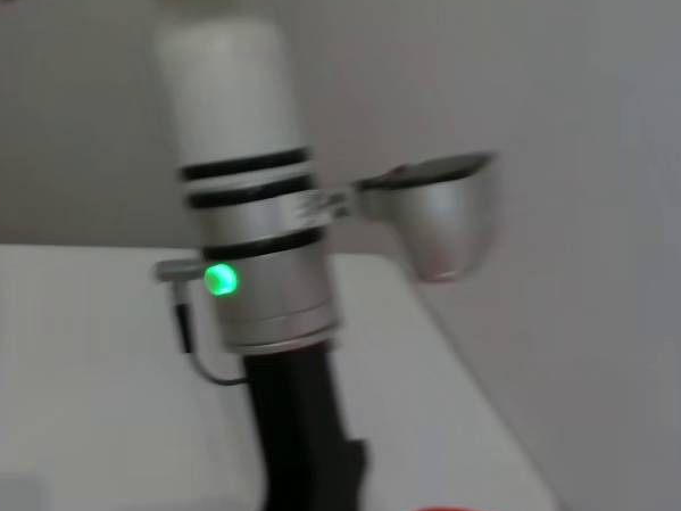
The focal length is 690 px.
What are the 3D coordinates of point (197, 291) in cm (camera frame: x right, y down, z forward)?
(-14.8, 3.8, 71.4)

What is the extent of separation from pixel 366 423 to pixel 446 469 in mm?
78

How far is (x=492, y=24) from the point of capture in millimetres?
637

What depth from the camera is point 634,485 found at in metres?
0.53

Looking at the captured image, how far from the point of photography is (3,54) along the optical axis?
1.03 metres

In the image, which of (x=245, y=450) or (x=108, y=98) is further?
(x=108, y=98)

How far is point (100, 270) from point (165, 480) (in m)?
0.27

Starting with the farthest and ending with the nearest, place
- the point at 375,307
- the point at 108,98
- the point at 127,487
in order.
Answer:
the point at 108,98 → the point at 375,307 → the point at 127,487

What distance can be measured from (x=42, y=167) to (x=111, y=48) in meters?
0.24

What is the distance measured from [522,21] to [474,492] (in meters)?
0.41

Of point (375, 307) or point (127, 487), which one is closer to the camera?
point (127, 487)

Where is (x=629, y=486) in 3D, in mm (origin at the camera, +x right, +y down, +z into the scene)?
(225, 180, 536)

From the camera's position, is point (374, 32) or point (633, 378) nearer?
point (633, 378)

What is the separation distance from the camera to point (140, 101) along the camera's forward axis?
42.98 inches

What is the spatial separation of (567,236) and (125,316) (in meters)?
0.41

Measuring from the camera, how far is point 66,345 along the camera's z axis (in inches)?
23.68

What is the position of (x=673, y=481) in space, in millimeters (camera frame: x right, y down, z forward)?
(244, 166, 502)

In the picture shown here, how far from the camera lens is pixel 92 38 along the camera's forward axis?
1031mm

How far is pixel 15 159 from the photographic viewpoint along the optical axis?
3.709ft

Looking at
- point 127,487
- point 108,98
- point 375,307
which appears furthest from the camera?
point 108,98

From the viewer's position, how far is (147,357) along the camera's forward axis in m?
0.61

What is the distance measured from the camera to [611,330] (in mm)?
542

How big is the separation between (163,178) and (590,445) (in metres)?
0.84
